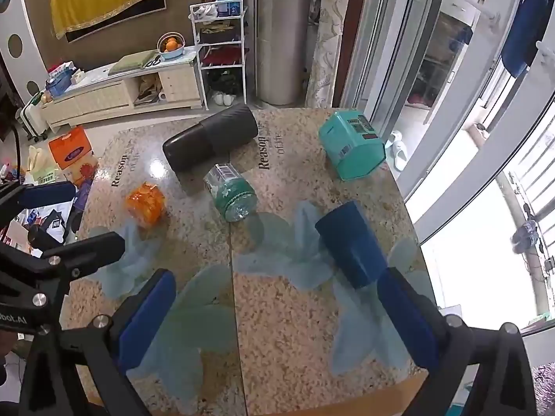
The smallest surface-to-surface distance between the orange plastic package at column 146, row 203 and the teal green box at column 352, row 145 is 28.6 cm.
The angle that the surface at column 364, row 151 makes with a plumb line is 1 deg.
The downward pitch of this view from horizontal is 60 deg.
